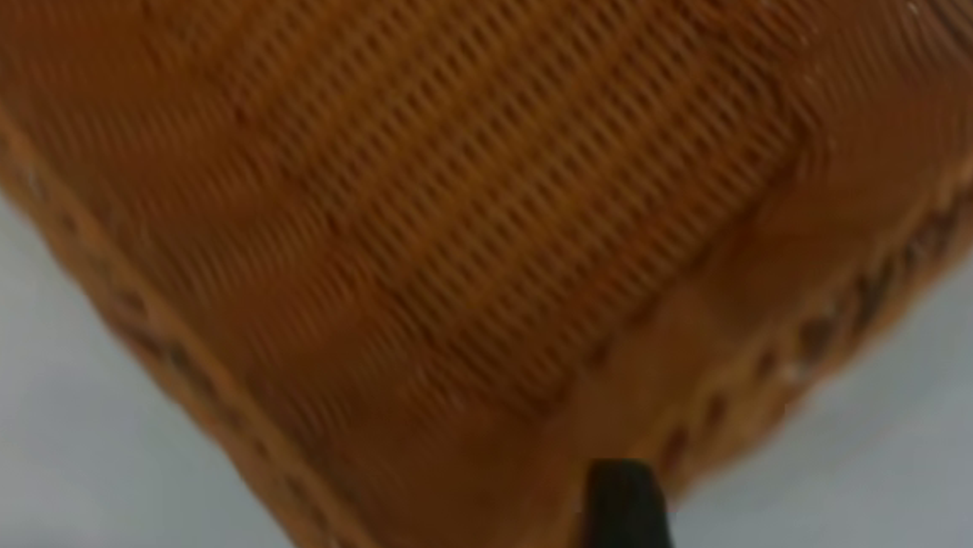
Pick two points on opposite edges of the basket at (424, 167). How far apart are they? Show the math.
True size: about 19.7 cm
Opposite edges: (56, 256), (965, 256)
Size in the image = 965 - 56 = 909 px
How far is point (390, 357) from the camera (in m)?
0.29
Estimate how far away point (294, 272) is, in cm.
28.8
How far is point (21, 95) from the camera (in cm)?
25.7
